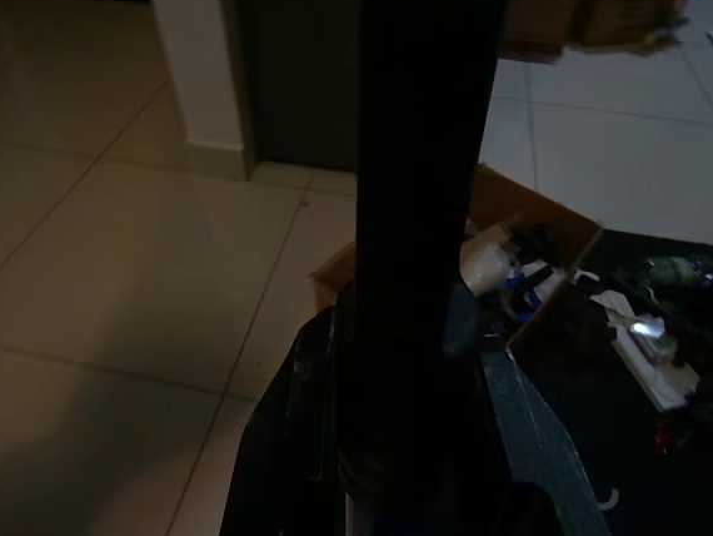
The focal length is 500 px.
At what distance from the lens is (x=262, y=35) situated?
98.9 centimetres

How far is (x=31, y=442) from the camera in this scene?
79.8cm

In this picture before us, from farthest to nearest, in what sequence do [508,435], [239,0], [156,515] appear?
[239,0] → [156,515] → [508,435]

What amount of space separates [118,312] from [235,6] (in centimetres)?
62.3

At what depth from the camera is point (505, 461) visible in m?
0.06

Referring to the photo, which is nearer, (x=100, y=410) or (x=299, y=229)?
(x=100, y=410)

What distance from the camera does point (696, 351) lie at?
845mm

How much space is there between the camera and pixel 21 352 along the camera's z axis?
0.87 metres

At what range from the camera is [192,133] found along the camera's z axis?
3.648 feet

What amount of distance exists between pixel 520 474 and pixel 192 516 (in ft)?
2.67

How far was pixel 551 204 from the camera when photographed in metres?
0.90

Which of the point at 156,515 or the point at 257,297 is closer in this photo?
the point at 156,515

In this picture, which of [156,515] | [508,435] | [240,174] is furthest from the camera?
[240,174]

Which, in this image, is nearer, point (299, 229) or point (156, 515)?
point (156, 515)

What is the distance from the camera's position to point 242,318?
932 mm

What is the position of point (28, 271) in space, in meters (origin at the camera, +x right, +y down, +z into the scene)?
(-0.650, 0.006, 0.979)

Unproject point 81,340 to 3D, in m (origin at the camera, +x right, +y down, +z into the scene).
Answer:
(-0.494, 0.129, 0.893)

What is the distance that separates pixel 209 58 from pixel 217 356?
0.57 m

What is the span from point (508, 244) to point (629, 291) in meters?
0.27

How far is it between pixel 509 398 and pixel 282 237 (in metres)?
1.01

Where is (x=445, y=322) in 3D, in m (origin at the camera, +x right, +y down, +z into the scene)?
(0.012, 0.008, 0.070)

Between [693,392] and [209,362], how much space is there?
807 mm

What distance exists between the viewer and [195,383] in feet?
2.81
